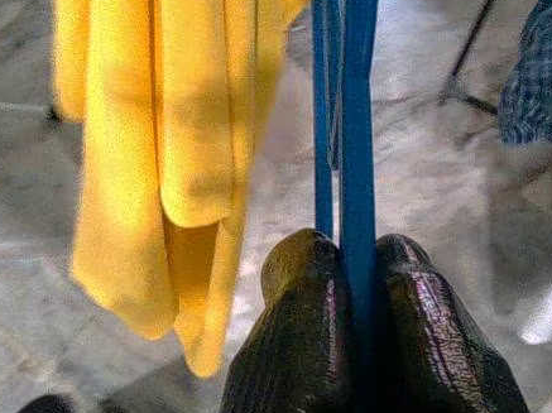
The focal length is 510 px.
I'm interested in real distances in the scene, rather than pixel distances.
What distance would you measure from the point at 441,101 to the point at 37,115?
0.778 meters

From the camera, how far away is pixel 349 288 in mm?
77

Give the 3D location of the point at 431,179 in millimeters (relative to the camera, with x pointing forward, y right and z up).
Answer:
(949, 293, 49)

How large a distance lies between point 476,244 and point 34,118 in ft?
2.656

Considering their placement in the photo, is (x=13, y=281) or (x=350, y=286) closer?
(x=350, y=286)

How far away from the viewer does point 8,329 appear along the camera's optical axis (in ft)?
2.428

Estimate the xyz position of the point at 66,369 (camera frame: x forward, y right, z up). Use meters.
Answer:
(0.714, -0.288, -0.226)

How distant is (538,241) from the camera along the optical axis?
0.893 metres

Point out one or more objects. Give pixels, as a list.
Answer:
- blue hanger [348, 92]

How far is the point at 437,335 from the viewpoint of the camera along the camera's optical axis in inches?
2.46

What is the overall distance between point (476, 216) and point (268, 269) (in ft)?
2.969

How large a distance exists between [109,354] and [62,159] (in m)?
0.365

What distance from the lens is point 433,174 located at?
957 millimetres

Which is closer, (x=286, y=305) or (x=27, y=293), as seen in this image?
(x=286, y=305)

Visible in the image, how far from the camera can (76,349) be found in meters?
0.731

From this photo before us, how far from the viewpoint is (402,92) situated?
42.26 inches

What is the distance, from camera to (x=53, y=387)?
700mm

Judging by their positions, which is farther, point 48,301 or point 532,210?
point 532,210
